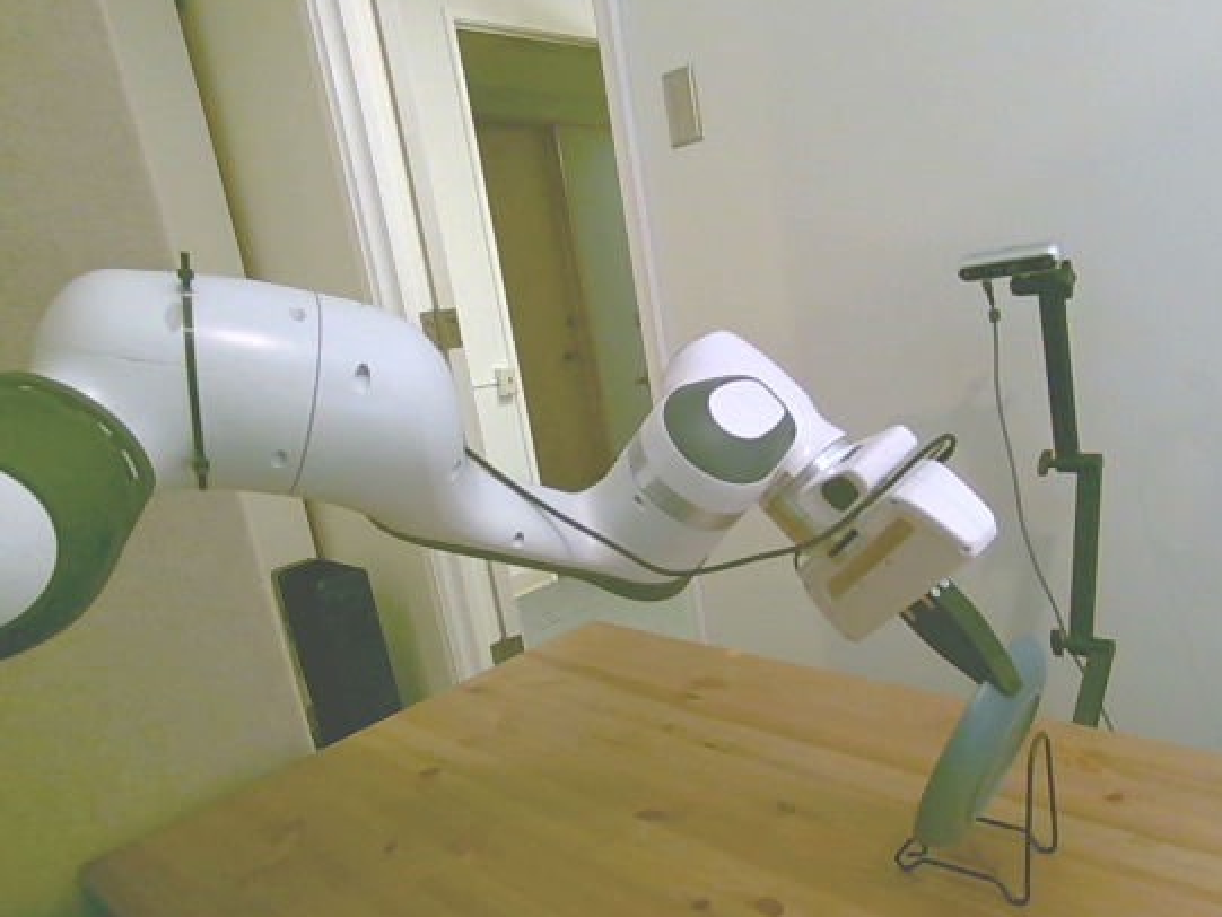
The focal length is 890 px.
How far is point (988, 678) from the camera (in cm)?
65.3
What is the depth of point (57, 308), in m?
0.398
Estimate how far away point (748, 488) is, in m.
0.582
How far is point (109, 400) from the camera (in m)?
0.392
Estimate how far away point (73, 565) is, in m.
0.350
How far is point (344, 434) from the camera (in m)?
0.440
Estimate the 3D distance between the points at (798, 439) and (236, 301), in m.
0.361
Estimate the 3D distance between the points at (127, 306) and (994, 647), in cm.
56.3
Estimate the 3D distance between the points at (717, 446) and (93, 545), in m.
0.331
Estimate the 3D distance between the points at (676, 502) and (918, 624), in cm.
21.9
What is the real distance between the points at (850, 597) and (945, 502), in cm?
14.7
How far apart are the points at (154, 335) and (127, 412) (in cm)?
3.7
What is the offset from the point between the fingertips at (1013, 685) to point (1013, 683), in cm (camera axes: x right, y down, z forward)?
-0.3, -0.3, -0.9
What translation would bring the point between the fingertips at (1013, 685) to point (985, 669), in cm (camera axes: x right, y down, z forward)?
-2.2, -1.3, -0.8
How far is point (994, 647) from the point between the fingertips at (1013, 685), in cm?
3.3
